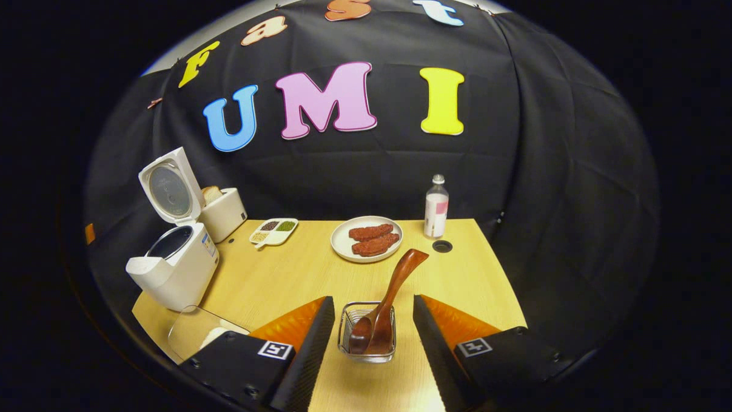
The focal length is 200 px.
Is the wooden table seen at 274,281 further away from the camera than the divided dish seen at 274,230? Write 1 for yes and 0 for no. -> 0
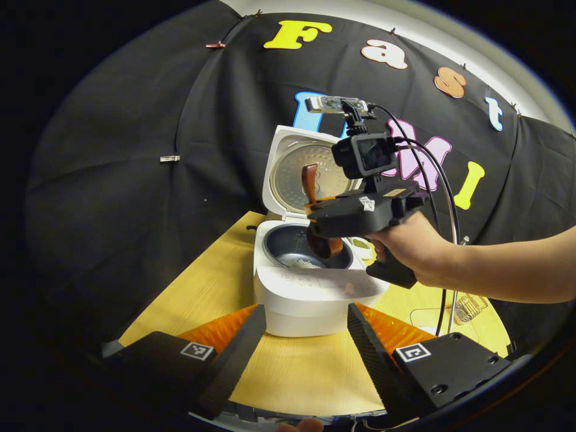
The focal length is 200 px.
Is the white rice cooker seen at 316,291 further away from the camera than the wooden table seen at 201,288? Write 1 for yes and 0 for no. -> 0
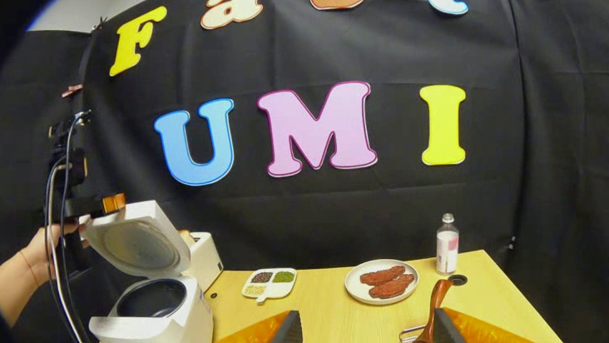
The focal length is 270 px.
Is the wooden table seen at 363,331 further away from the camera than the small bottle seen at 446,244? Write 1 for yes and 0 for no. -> 0
